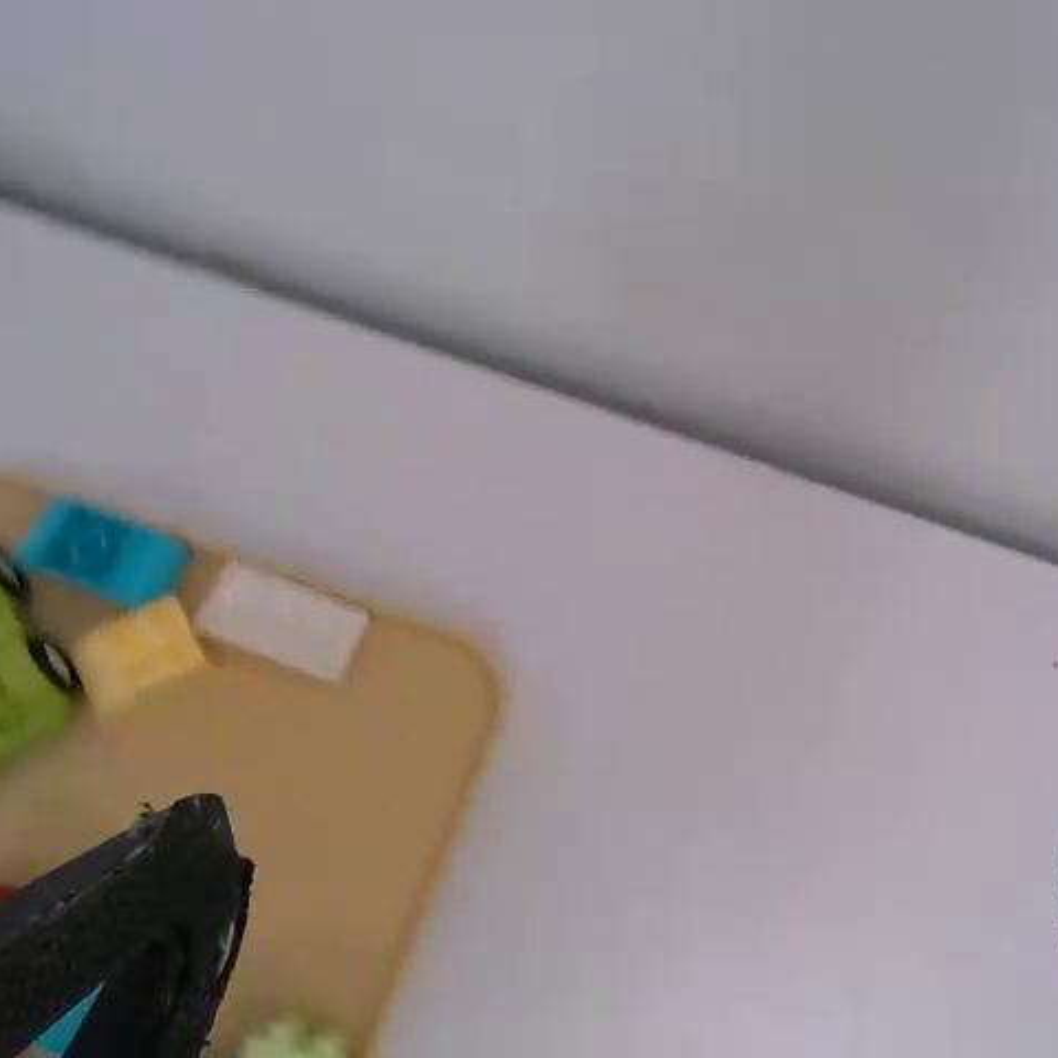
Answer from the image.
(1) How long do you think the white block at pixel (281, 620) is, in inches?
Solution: approx. 2.6 in
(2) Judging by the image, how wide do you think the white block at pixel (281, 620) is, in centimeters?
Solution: approx. 3.4 cm
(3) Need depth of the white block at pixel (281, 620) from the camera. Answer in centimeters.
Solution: approx. 36.1 cm
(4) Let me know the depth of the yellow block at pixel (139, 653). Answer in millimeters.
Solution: approx. 340 mm
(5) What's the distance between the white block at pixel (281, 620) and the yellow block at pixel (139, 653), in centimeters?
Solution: approx. 5.4 cm
